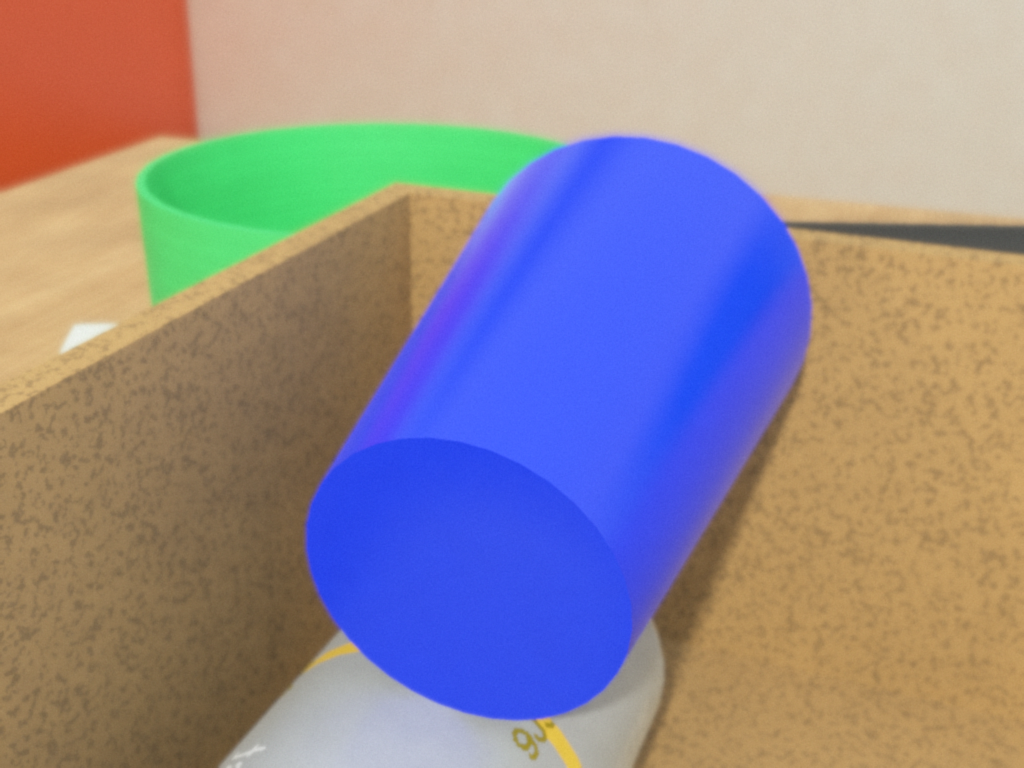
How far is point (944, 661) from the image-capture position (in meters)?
0.31

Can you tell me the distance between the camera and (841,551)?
308 mm

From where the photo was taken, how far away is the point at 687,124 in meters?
3.65

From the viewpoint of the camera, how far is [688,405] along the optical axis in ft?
0.67

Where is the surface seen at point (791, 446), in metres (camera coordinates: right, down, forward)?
(0.069, 0.015, 0.302)

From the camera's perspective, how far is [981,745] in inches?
11.75

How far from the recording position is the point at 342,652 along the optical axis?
22.5 centimetres

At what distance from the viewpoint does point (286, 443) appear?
274 mm

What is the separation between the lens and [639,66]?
3.67 meters

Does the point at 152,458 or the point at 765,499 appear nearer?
the point at 152,458

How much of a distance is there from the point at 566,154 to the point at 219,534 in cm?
10.7

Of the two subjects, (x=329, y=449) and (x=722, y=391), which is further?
(x=329, y=449)

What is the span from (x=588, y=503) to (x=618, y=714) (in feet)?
0.25

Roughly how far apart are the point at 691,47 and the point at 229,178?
10.729ft

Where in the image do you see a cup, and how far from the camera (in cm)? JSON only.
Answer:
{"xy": [561, 427], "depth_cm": 18.4}

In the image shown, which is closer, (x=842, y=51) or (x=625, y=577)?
(x=625, y=577)

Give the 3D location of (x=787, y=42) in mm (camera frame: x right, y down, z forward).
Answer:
(771, -956, 3429)

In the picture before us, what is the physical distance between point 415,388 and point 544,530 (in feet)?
0.10
